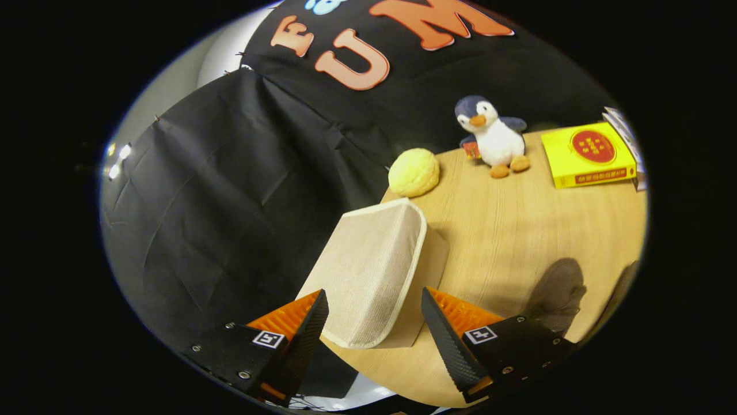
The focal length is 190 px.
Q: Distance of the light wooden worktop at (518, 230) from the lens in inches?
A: 9.6
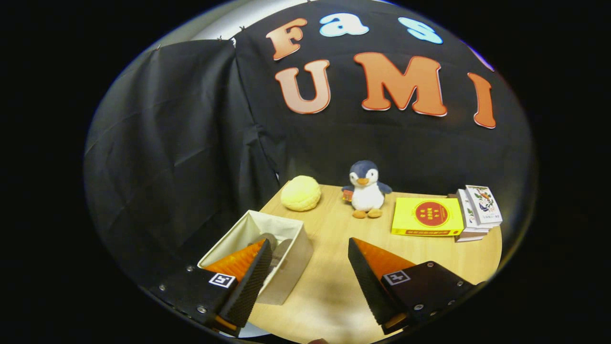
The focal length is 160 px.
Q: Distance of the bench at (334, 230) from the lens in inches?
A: 20.3
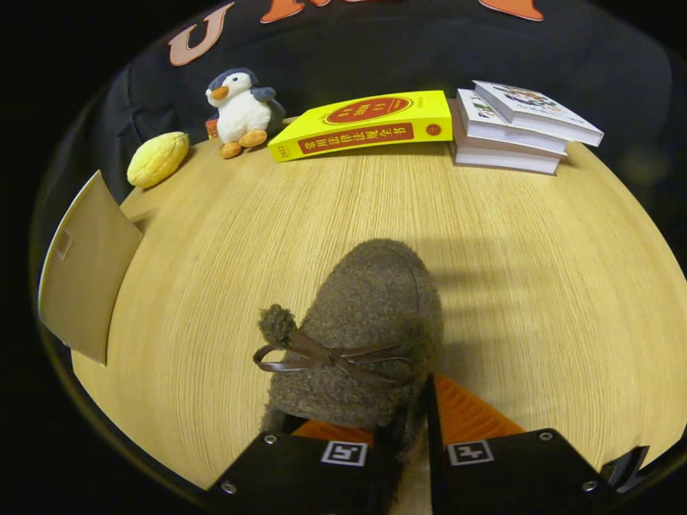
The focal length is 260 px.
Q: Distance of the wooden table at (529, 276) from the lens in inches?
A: 6.9
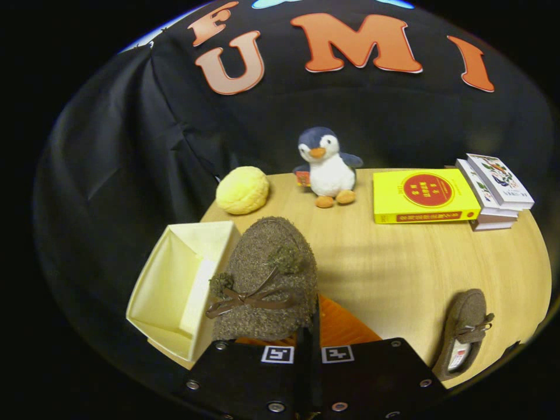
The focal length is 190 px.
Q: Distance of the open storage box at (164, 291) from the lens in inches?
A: 12.9
